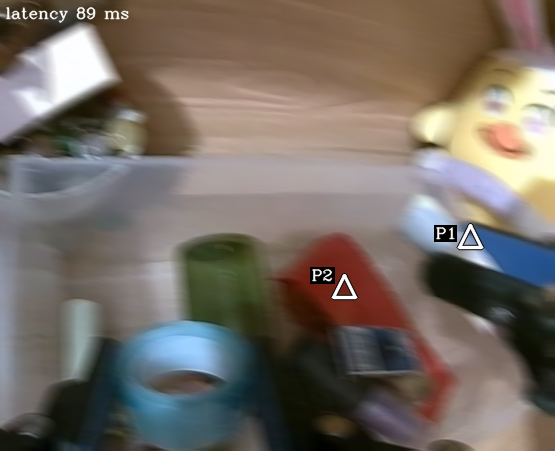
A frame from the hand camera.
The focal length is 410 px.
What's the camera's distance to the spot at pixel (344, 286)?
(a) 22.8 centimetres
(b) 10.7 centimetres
a

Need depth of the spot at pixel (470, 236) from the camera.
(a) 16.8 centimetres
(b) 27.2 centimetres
a

